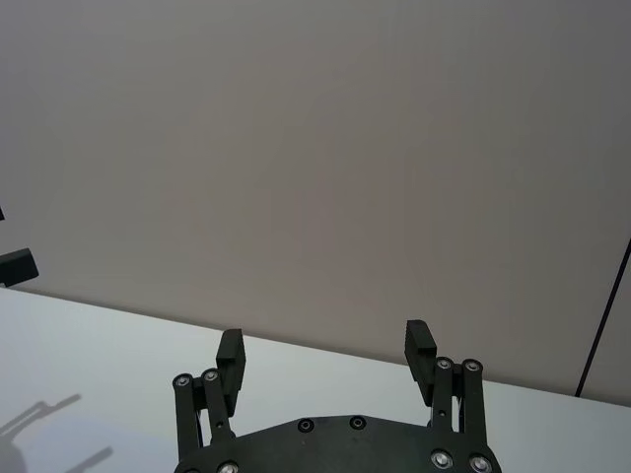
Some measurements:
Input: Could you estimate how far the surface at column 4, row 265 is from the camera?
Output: approximately 244 millimetres
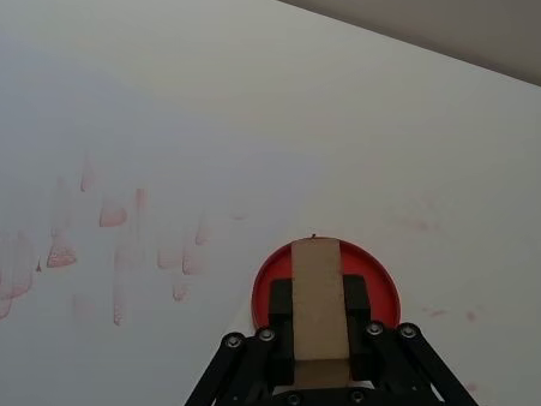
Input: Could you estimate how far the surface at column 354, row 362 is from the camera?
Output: approximately 144 millimetres
